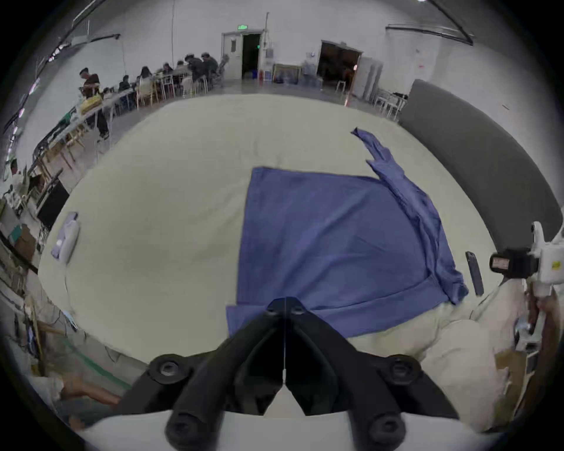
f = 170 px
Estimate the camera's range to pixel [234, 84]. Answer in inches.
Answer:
roughly 157.6 inches
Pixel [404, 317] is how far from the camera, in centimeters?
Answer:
roughly 21.4 centimeters
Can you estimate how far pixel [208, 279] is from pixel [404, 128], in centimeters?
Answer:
roughly 167.2 centimeters
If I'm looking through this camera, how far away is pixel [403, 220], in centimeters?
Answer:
roughly 34.7 centimeters
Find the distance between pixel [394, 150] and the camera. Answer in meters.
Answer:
roughly 0.623 meters
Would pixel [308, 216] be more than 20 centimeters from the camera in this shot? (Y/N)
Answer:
Y
